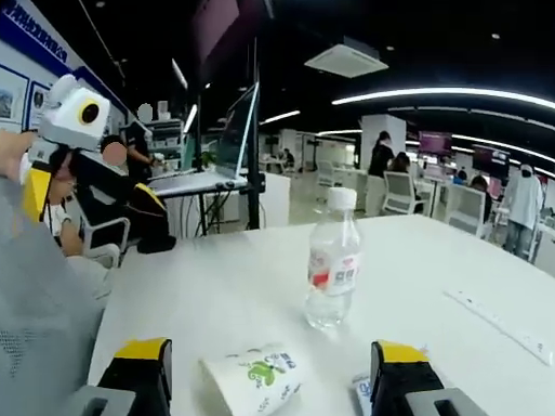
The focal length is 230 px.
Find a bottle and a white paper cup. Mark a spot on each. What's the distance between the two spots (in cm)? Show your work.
Bottle: pixel (334, 239), depth ≈ 23.4 cm
White paper cup: pixel (256, 379), depth ≈ 14.8 cm
Difference across the image ≈ 13.1 cm
Depth difference = 23.4 − 14.8 = 8.6 cm
Straight-line distance = √(difference across the image² + depth difference²) = √(13.1² + 8.6²) = 15.7 cm
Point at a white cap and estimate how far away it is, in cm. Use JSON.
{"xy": [341, 196], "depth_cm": 22.6}
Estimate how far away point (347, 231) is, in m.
0.233
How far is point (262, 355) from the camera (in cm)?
17.0
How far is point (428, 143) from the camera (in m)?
2.545
